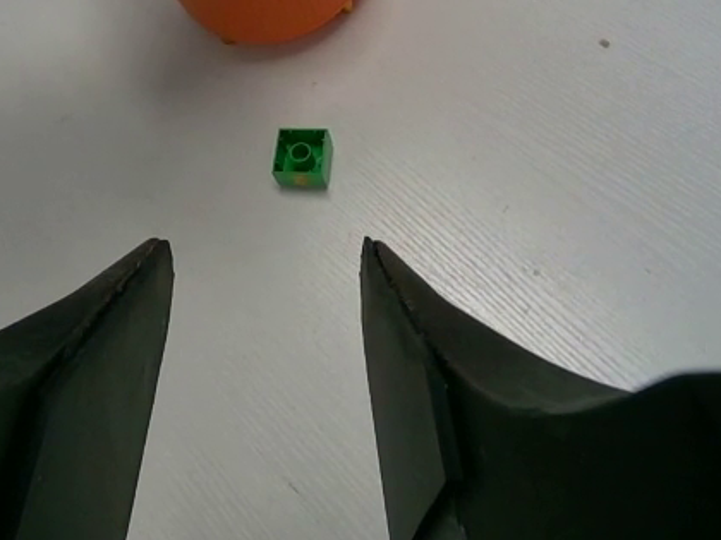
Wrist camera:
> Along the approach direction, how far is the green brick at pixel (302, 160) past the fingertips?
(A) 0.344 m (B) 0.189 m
(B)
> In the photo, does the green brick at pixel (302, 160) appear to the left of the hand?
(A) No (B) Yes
(A)
